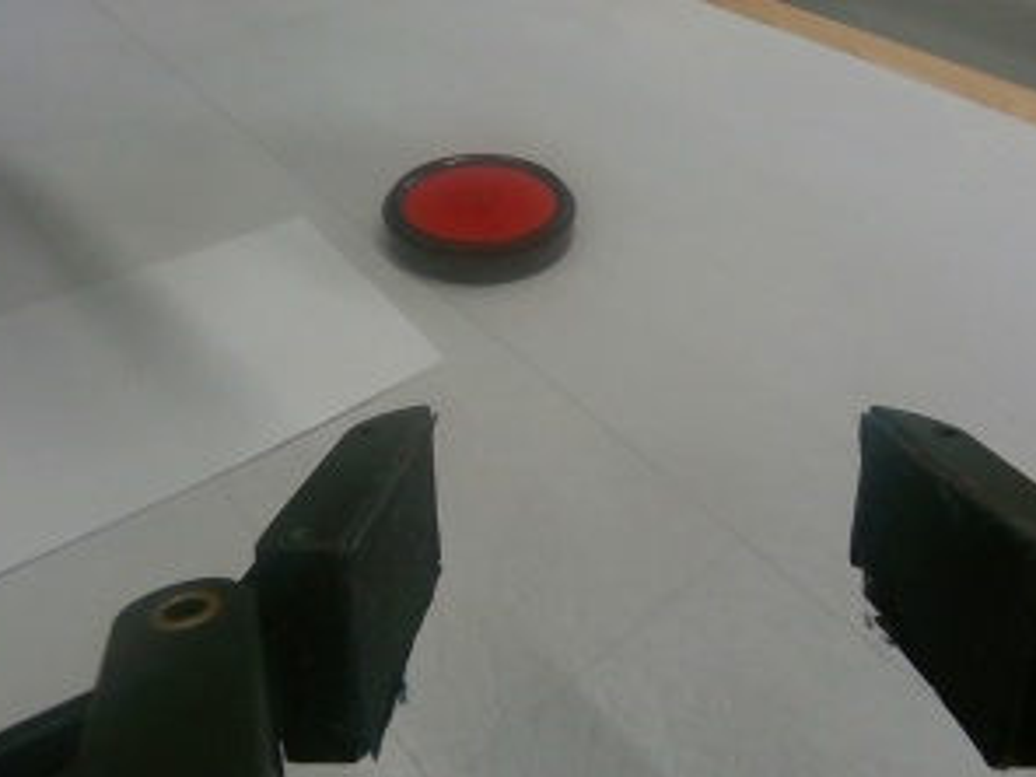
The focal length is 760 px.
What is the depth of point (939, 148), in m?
0.342
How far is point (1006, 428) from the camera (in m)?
0.220
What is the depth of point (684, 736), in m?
0.156
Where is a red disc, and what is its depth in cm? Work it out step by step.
Pixel: (481, 201)
Opposite edges: (404, 203), (558, 203)
Span in pixels = 558 − 404 = 154 px
Real span ≈ 5.5 cm
Depth = focal length × real span ÷ span in pixels = 760 × 5.5 ÷ 154 = 27.1 cm
